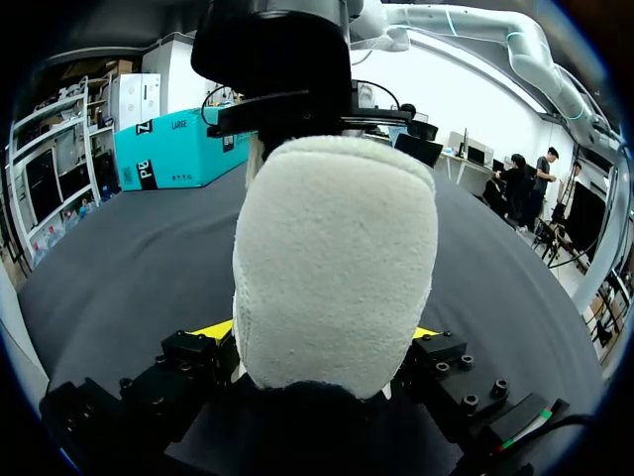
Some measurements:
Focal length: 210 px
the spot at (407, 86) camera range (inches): 88
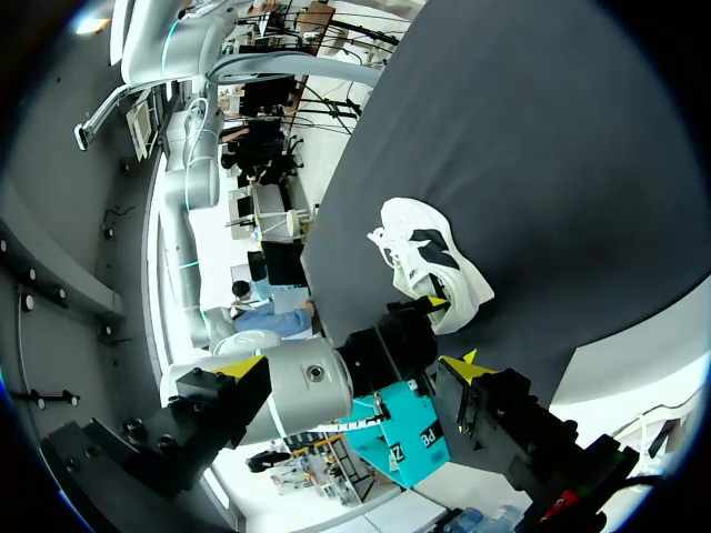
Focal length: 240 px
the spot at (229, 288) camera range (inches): 123
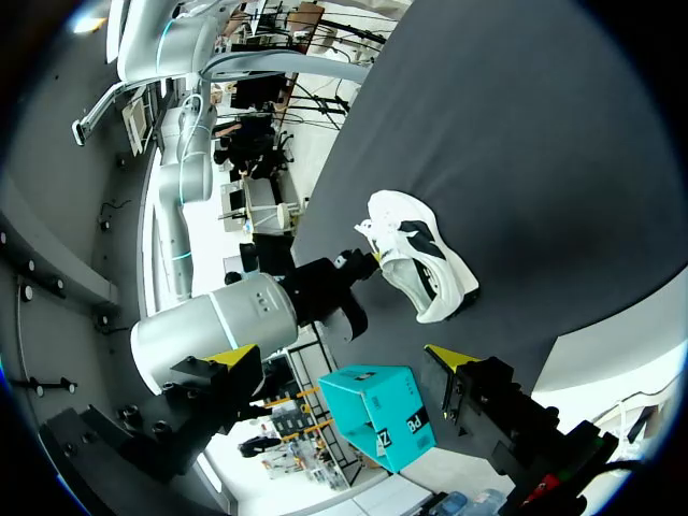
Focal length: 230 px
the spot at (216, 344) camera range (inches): 7
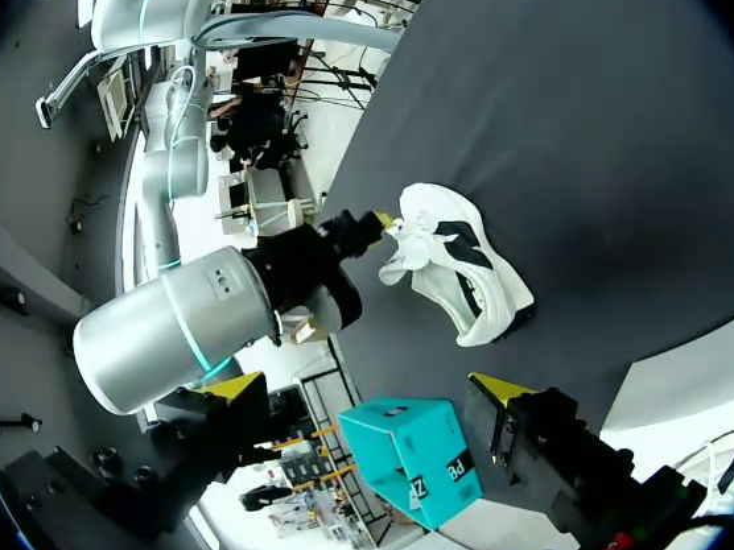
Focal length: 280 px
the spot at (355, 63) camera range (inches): 74
